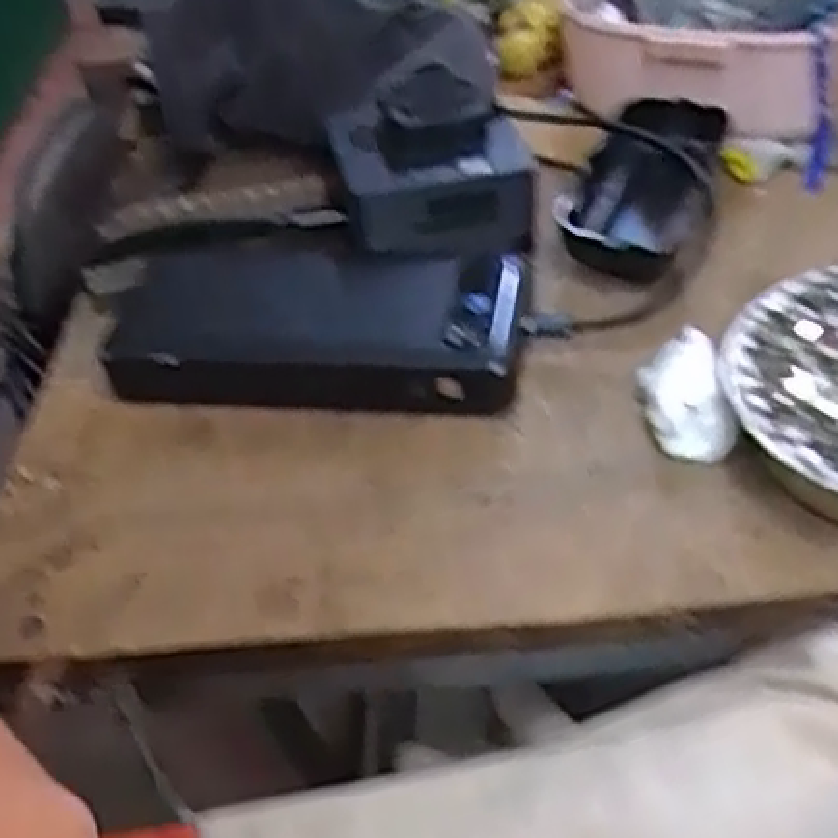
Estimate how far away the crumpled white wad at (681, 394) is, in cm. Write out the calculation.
Endpoints: (681, 329), (720, 461)
Physical size: about 4.7 cm
Size in pixels = sqrt((720 - 681)^2 + (461 - 329)^2) = 138 px
Focal length: about 1150 px
Depth = focal length * physical size / size in pixels = 1150 * 4.7 / 138 = 39.2 cm
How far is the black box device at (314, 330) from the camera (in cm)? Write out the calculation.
Endpoints: (111, 330), (523, 344)
Physical size: about 15.8 cm
Size in pixels = sqrt((523 - 111)^2 + (344 - 330)^2) = 412 px
Depth = focal length * physical size / size in pixels = 1150 * 15.8 / 412 = 44.1 cm
